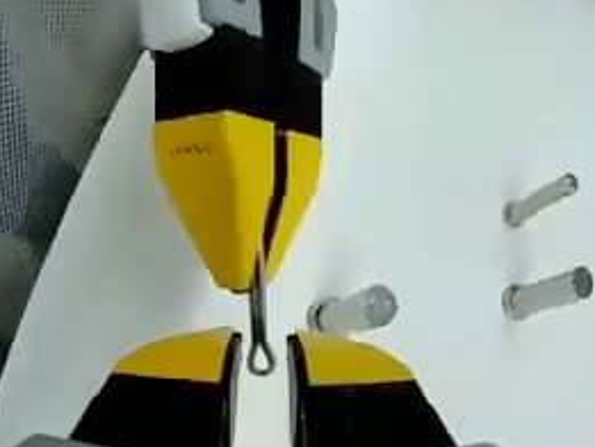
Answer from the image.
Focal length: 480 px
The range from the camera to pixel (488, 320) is 295 millimeters.
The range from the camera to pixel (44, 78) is 244 millimeters.
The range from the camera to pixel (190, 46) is 108 millimeters.
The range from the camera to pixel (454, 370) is 279 millimeters.
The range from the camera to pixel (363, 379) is 93 millimeters.
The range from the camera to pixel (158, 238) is 256 millimeters.
